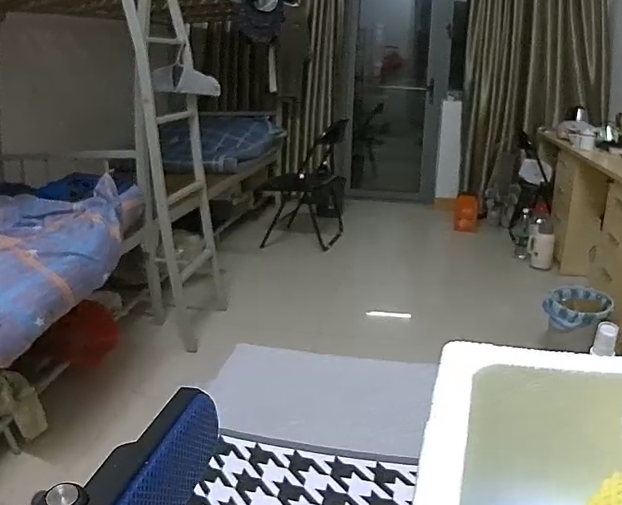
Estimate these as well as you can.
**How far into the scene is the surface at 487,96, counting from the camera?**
Roughly 3.399 m.

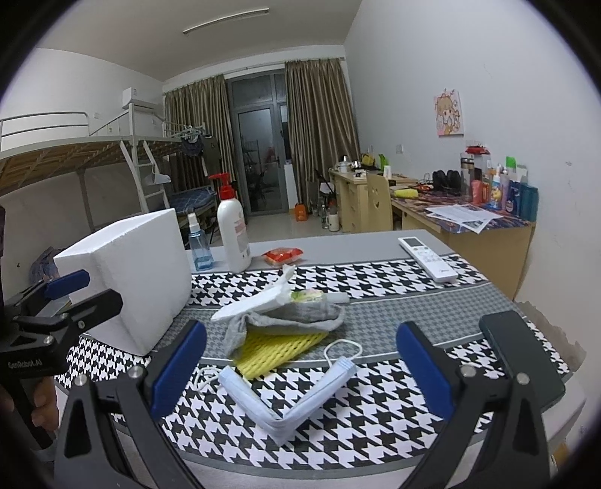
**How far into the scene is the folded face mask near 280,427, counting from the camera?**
Roughly 0.132 m.

